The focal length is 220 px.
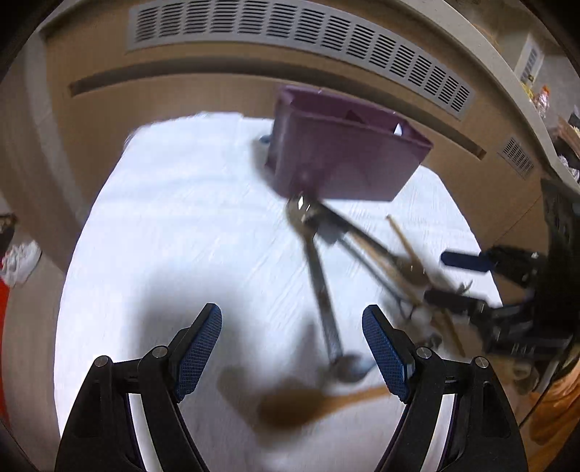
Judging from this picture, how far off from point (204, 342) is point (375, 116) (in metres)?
0.30

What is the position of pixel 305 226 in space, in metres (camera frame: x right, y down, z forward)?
(0.015, -0.020, 0.230)

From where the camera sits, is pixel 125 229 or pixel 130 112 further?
pixel 130 112

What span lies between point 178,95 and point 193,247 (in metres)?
0.26

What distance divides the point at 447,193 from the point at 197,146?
48.0cm

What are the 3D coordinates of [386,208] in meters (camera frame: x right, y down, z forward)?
(0.134, -0.052, 0.288)

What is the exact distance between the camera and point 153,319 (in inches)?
5.78

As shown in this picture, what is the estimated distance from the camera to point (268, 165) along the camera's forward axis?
0.27 metres

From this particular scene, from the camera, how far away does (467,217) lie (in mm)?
563

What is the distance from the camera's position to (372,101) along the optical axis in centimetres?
29.7

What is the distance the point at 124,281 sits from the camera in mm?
154

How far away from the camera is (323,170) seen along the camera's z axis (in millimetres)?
220

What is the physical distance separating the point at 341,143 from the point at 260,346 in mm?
190

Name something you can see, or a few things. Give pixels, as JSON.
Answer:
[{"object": "vent", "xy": [300, 32]}]

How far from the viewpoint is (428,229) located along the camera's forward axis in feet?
0.95

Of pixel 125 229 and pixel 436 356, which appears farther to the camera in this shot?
pixel 125 229

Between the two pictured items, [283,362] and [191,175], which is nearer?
[283,362]

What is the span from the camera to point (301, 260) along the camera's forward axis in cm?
21.0
